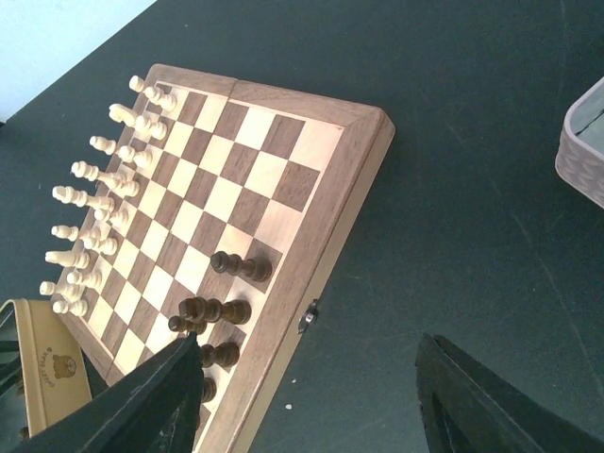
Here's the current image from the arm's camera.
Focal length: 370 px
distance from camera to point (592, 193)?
182 millimeters
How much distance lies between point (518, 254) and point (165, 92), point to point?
339 millimeters
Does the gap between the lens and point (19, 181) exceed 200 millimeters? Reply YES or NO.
YES
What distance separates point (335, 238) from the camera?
244 millimeters
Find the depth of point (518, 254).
200 millimeters
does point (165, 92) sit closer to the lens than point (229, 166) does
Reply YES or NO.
NO
